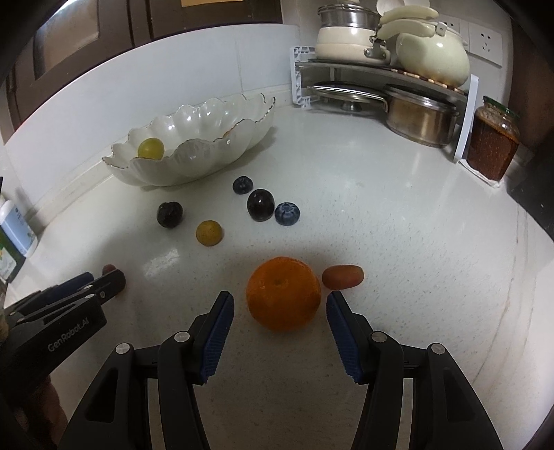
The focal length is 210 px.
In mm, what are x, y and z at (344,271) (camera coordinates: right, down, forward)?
(44, 23, 139)

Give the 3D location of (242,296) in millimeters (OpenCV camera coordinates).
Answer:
(-27, 42, 149)

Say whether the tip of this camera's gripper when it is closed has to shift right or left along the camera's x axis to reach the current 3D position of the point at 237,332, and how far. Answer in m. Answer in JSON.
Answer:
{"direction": "left", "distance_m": 0.030}

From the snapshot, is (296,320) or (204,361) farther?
(296,320)

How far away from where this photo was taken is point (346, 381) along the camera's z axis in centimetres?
10.2

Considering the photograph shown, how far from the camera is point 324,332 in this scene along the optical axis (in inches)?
4.96

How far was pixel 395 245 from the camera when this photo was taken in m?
0.167

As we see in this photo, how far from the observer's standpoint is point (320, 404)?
0.309 ft

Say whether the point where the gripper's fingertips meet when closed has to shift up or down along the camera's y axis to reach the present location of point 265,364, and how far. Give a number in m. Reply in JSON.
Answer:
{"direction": "down", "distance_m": 0.041}

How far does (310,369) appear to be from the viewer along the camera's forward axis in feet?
0.362

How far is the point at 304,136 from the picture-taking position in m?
0.335

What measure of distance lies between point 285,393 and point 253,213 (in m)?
0.148

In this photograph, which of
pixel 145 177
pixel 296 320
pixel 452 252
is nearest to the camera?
pixel 296 320

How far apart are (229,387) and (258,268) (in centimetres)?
7.9

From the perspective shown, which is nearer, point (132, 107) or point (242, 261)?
point (242, 261)

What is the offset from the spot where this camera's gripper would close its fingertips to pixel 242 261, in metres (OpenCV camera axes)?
(-0.031, -0.018, 0.040)

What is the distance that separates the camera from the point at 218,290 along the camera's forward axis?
153mm

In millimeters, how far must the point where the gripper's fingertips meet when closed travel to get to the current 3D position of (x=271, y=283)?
18

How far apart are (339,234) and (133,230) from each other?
22.6 centimetres

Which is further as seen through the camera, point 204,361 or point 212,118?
point 212,118

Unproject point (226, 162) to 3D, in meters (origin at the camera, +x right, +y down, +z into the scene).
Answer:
(-0.067, -0.093, 0.248)

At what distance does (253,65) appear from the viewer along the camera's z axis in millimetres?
388

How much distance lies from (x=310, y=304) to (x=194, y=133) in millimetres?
403

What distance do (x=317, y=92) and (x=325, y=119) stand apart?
0.065 m

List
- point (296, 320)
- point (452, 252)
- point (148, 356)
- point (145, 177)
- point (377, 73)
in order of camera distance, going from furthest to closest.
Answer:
1. point (377, 73)
2. point (145, 177)
3. point (452, 252)
4. point (296, 320)
5. point (148, 356)

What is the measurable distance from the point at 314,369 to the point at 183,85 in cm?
51.9

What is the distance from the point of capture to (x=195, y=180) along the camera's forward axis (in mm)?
264
